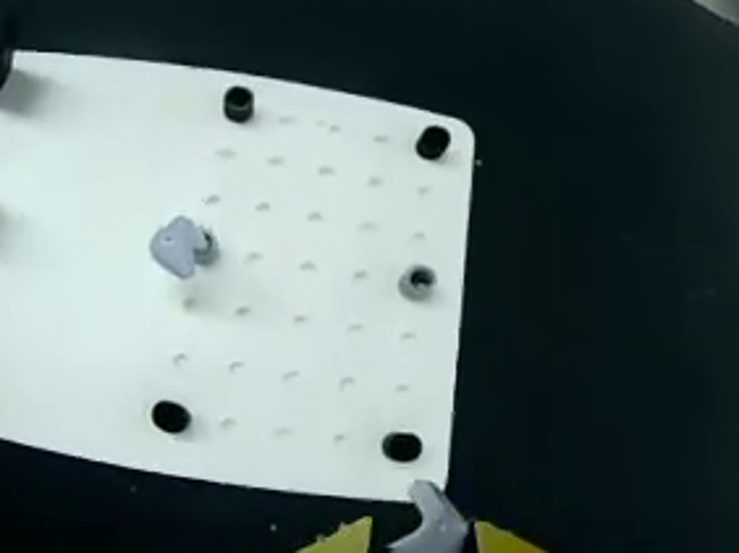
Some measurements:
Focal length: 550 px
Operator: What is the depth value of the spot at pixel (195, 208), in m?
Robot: 0.200 m.
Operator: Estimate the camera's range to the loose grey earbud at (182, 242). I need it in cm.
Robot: Looks like 16.3 cm.
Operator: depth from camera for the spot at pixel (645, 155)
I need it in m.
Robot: Looks like 0.263 m.
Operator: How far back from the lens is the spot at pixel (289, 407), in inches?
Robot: Roughly 7.4 in.
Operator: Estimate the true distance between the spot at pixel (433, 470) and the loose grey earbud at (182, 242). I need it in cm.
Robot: It's about 11.8 cm.
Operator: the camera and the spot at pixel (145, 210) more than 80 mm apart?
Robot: Yep.
